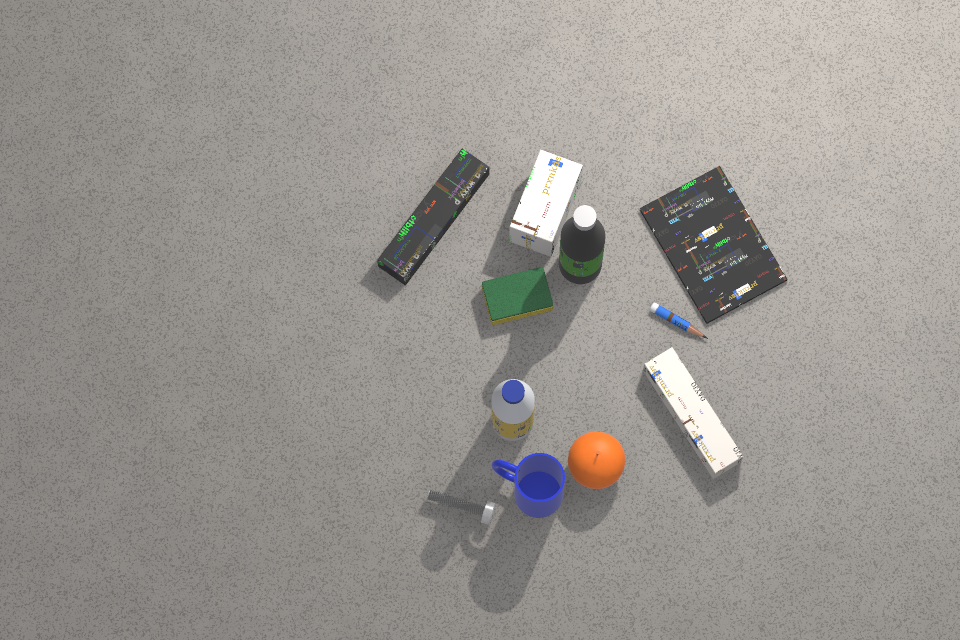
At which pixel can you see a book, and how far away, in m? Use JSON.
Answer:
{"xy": [713, 244], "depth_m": 4.125}

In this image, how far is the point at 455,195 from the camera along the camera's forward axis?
4116 mm

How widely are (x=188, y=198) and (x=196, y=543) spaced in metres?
0.487

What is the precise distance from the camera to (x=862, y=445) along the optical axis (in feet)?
13.330

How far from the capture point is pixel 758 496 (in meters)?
4.046

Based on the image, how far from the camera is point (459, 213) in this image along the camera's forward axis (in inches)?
163.16

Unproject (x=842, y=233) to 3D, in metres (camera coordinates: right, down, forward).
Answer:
(0.502, -0.120, 4.138)

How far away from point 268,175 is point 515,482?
1.916ft

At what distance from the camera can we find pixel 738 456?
4.019 meters

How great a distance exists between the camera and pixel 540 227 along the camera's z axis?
160.04 inches

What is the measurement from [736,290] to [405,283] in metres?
0.456

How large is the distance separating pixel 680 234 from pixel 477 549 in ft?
1.710

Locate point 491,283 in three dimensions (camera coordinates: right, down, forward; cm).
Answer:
(1.6, -5.0, 409.3)

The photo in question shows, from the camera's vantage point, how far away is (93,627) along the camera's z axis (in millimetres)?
4007

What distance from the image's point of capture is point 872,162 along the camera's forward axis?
416.3 cm

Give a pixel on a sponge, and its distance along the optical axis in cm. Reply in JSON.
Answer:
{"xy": [517, 296], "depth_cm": 408.8}
